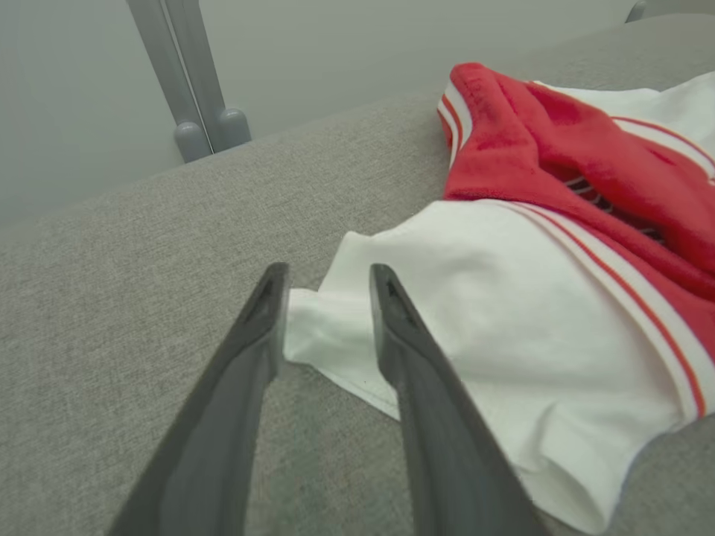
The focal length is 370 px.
<question>Does the spot at (513, 150) lie beyond 76 mm of the camera?</question>
<answer>Yes</answer>
<question>distance between the spot at (2, 470) and the spot at (513, 150) (millimeters)? A rough figure will do. Reply in plain English.</question>
<answer>My estimate is 234 mm.</answer>
<question>distance the spot at (368, 367) and the spot at (83, 176)
Answer in millimeters. A rough figure will do. Reply in plain English.</question>
<answer>517 mm or so.</answer>
<question>How long would a straight line from the spot at (343, 479) to the spot at (605, 295) be (millimeters)? A rough figure will do. Reply in plain English.</question>
<answer>They're about 107 mm apart.</answer>
<question>Let me know the depth of the spot at (343, 479). Answer in millimeters. A rough figure will do. Reply in plain English.</question>
<answer>Estimated at 118 mm.</answer>
<question>What is the depth value of the spot at (83, 176) (millimeters)? A rough figure will do. Reply in plain English.</question>
<answer>Depth: 450 mm.</answer>
<question>What's the camera depth reading for the spot at (368, 367) (millimeters)? A rough figure will do. Reply in plain English.</question>
<answer>Somewhere near 138 mm.</answer>
